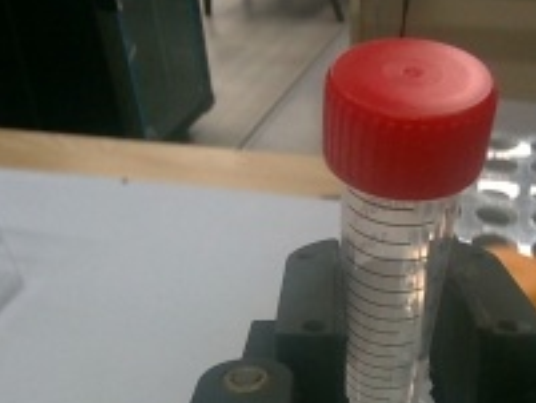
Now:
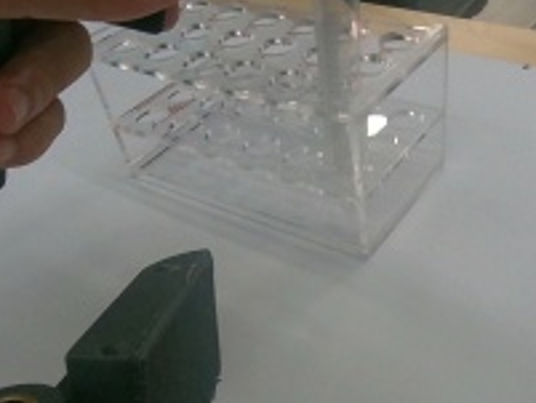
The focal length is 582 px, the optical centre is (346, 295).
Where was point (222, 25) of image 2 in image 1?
out of view
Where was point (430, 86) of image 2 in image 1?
out of view
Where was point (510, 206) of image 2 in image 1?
[78, 311]
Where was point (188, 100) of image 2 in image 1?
out of view
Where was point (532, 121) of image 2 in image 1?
[117, 230]
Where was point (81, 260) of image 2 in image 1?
out of view
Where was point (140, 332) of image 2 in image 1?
on the gripper
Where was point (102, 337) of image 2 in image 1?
on the gripper
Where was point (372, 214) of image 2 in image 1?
out of view
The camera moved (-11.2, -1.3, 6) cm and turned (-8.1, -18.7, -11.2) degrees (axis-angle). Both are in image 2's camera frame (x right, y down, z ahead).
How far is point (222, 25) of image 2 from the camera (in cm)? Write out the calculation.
Match in image 1: out of view, so can't triangulate
Depth by eye: about 28.0 cm
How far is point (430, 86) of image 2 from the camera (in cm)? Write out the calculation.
Match in image 1: out of view, so can't triangulate
Depth by eye: about 27.1 cm
